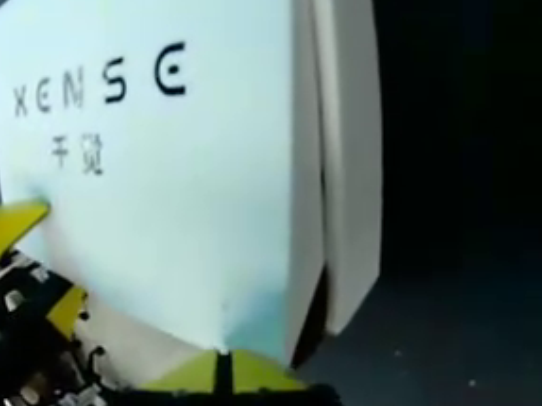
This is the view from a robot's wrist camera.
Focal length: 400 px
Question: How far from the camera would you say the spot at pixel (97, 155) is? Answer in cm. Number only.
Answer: 13.0

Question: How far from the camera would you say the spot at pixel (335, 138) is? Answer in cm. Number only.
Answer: 9.8

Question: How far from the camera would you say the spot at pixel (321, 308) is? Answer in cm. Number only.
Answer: 11.5

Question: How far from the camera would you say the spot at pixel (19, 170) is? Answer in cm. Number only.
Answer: 16.9

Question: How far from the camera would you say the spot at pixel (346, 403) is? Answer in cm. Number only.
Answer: 19.6

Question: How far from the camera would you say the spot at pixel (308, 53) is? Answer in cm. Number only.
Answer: 9.0

